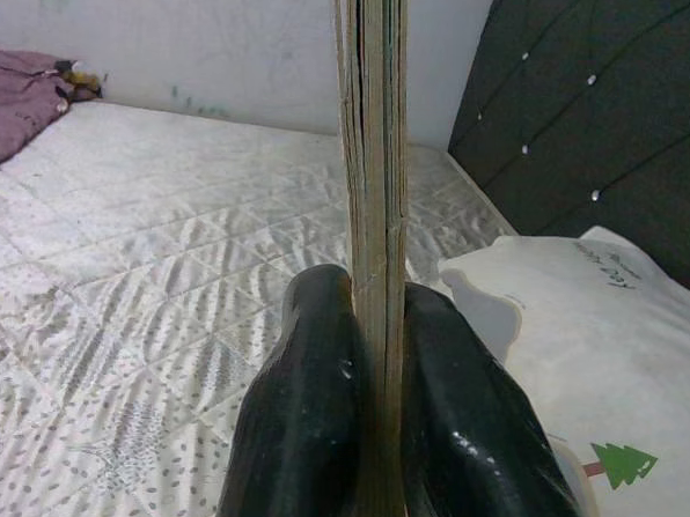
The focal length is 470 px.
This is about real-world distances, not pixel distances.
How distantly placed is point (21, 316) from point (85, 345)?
10.4cm

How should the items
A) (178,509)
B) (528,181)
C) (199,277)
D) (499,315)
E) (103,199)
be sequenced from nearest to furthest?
(178,509) → (499,315) → (199,277) → (103,199) → (528,181)

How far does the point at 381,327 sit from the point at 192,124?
138.0cm

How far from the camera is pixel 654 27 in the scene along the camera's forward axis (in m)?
0.78

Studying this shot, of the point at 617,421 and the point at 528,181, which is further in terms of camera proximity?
the point at 528,181

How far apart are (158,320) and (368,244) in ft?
2.10

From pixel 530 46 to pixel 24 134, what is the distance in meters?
1.16

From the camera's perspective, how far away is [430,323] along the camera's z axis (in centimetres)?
7.4

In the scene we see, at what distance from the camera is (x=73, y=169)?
0.97 m

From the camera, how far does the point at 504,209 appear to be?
1166 mm

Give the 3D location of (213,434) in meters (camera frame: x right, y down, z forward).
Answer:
(-0.145, 0.194, 0.520)

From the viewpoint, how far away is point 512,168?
1142 mm

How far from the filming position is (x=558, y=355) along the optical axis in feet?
1.76

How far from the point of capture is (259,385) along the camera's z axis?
6.7 cm

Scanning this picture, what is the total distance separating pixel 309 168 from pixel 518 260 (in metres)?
0.65

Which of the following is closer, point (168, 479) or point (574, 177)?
point (168, 479)

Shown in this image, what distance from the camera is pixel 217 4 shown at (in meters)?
1.27

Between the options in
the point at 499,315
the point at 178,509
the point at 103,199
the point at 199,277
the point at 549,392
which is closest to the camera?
the point at 178,509

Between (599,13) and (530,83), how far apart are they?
208mm

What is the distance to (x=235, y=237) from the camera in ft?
2.85

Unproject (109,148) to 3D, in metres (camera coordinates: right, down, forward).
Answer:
(-0.544, -0.254, 1.094)

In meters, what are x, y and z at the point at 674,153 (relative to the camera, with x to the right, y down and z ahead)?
(0.499, -0.159, 0.723)

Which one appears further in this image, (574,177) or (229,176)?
(229,176)
